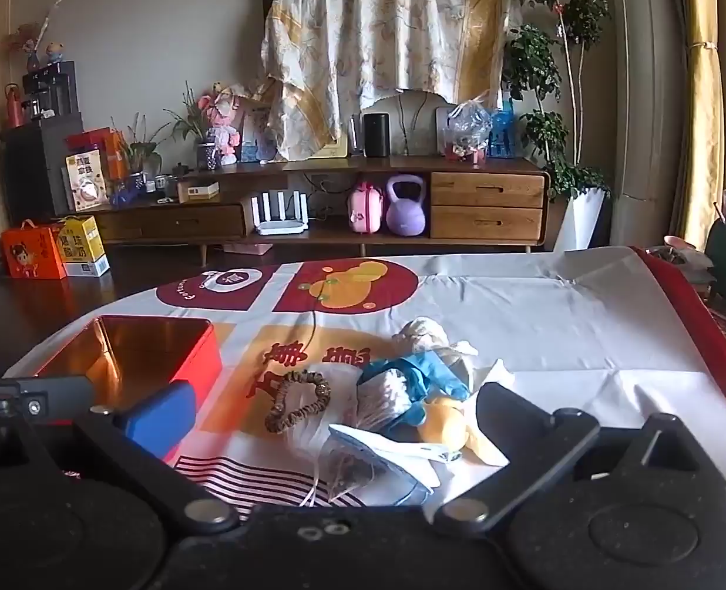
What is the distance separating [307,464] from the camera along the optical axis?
0.36 meters

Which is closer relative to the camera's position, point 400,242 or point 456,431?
point 456,431

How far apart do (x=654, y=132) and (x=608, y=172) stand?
0.35 m

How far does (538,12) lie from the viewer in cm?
158.1

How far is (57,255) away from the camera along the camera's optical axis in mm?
1983

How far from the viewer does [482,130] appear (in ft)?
5.84

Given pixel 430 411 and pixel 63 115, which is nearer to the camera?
pixel 430 411

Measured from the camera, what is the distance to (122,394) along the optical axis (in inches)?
18.61

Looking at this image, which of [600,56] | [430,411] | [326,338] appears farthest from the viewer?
[600,56]

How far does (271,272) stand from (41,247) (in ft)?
6.59

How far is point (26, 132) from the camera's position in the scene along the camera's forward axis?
180.5 centimetres

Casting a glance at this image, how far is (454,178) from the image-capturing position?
1776mm

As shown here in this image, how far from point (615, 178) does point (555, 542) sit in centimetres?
215.8

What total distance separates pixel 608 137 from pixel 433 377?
6.276 feet

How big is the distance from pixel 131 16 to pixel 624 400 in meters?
2.69

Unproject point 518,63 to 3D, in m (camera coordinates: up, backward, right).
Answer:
(0.991, -1.622, 0.686)

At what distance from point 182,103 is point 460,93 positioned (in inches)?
56.43

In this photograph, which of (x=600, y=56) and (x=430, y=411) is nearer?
(x=430, y=411)

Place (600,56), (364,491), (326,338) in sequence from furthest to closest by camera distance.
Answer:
(600,56), (326,338), (364,491)

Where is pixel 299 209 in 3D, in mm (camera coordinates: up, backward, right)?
(410, -2071, -303)

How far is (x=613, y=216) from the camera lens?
1.82 m

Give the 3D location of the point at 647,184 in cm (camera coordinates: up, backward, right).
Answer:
(47.4, -159.5, 126.5)

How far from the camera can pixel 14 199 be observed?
2006mm
